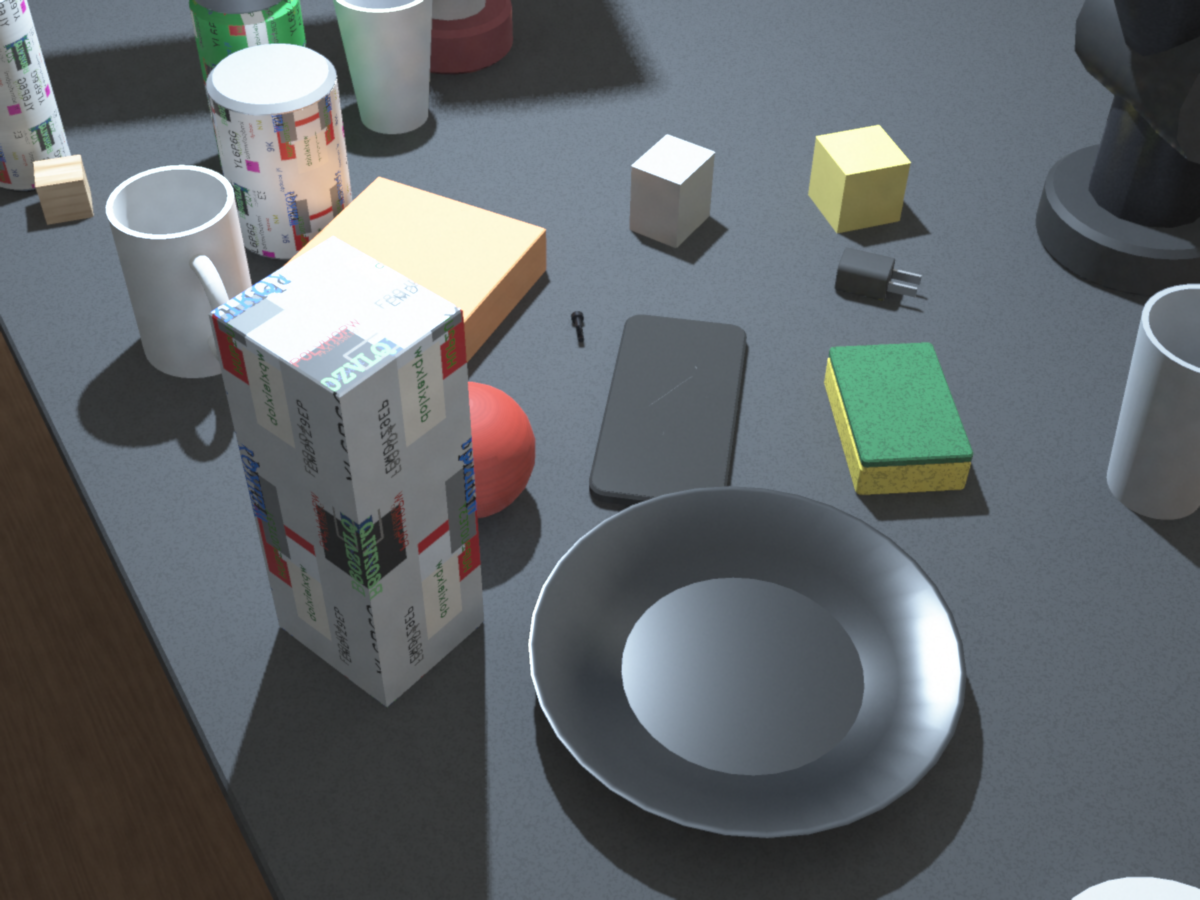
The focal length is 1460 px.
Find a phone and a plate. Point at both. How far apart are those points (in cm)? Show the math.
Phone: pixel (669, 409), depth ≈ 79.6 cm
Plate: pixel (747, 661), depth ≈ 68.1 cm
Offset in the image plane ≈ 12.4 cm
Depth offset = 79.6 - 68.1 = 11.5 cm
Distance = √(offset in the image plane² + depth offset²) = √(12.4² + 11.5²) = 16.9 cm
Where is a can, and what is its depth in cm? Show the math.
Position in the image: (280, 145)
Edges: (221, 163), (343, 139)
Apparent size = √((343 - 221)² + (163 - 139)²) = 124 px
Real size ≈ 7.2 cm
Depth = focal length × real size / apparent size = 1460 × 7.2 / 124 = 84.8 cm
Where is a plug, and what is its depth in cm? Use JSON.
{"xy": [872, 275], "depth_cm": 86.5}
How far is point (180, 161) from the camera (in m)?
0.971
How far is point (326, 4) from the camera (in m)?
1.123
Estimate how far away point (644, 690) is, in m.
0.669
